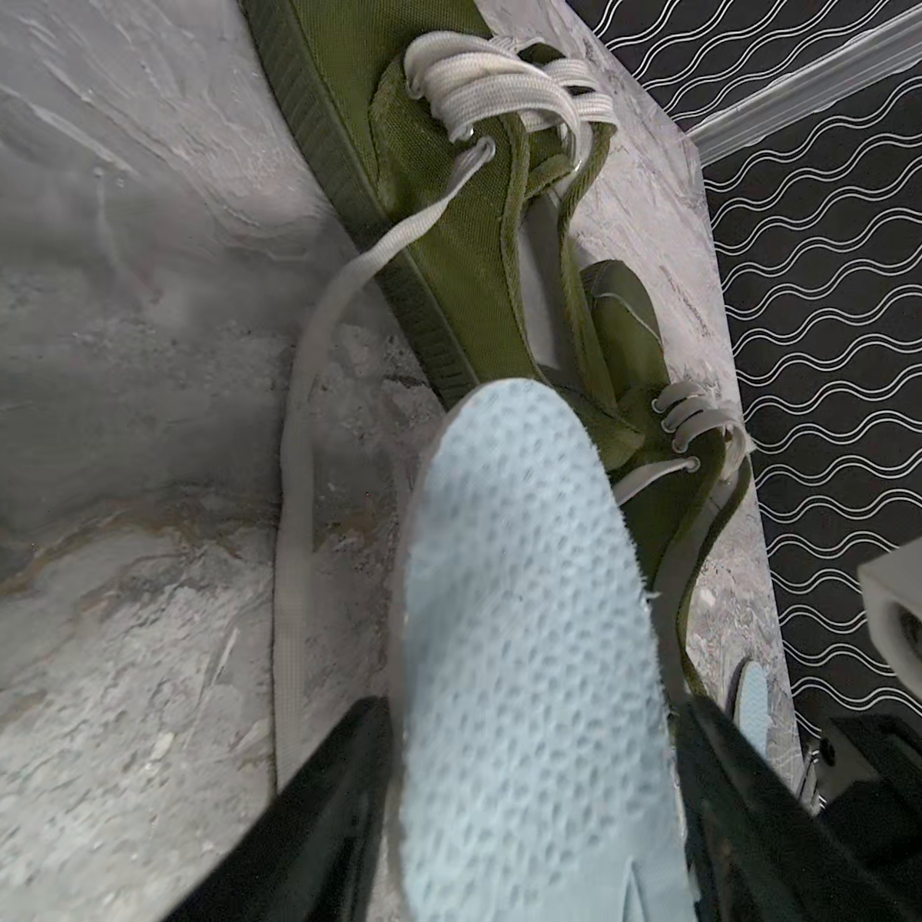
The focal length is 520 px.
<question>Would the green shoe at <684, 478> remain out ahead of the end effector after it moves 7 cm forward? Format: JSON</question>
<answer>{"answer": true}</answer>
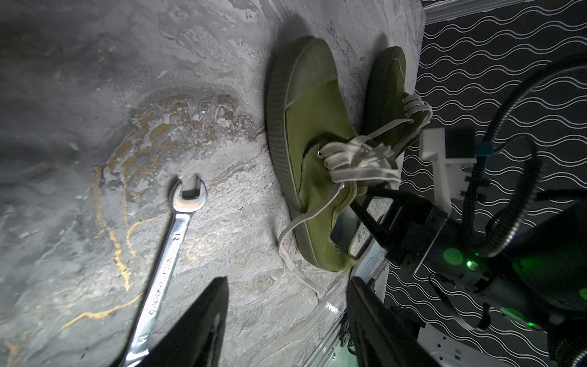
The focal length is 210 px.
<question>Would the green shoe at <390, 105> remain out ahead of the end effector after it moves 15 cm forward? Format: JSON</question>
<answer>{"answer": true}</answer>
